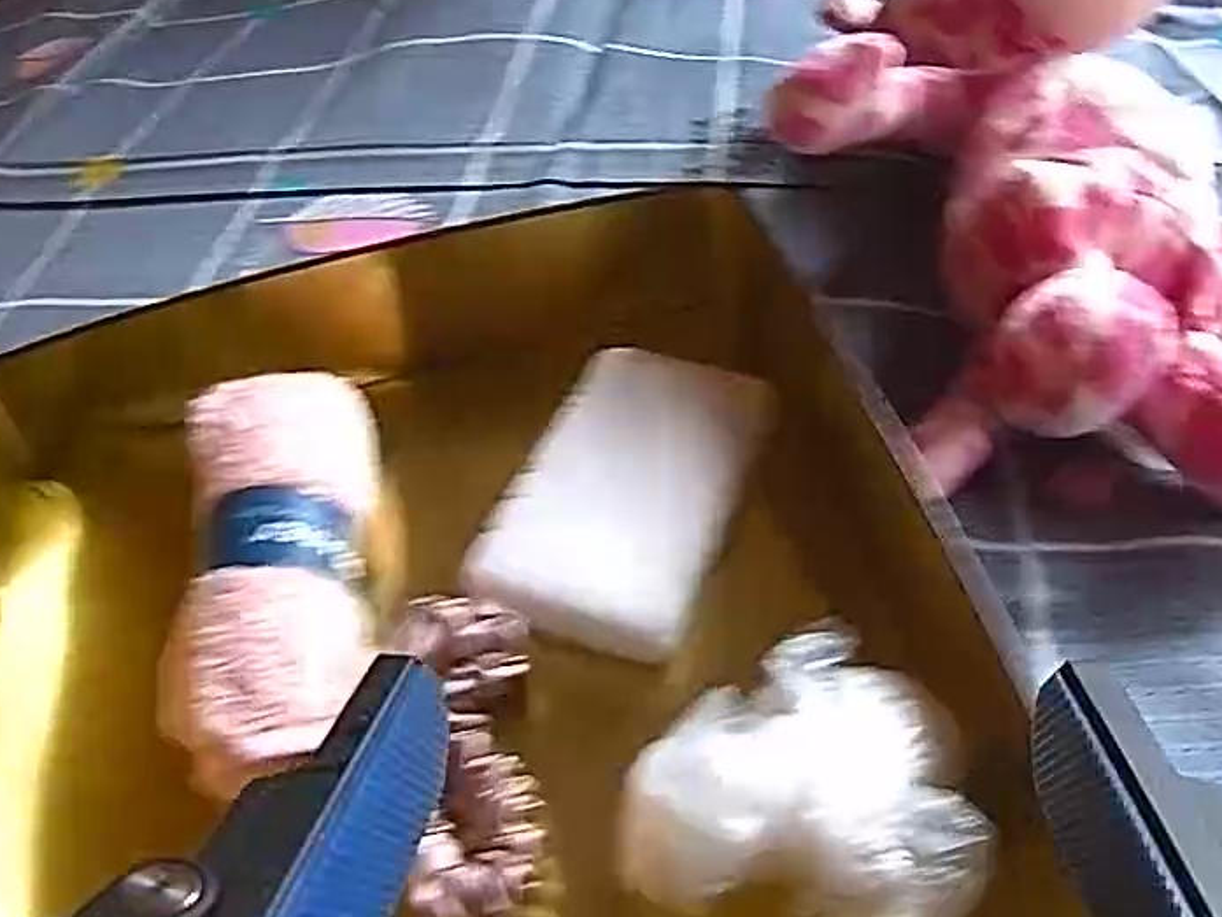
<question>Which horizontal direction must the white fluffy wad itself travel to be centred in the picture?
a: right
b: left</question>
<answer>b</answer>
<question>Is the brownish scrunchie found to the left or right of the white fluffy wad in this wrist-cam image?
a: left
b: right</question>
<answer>a</answer>
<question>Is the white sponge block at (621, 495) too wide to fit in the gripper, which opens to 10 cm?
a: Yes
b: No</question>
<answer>b</answer>
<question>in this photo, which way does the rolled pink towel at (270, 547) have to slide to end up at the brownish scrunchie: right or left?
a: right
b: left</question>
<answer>a</answer>
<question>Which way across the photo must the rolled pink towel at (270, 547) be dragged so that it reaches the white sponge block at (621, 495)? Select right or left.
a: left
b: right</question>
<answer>b</answer>
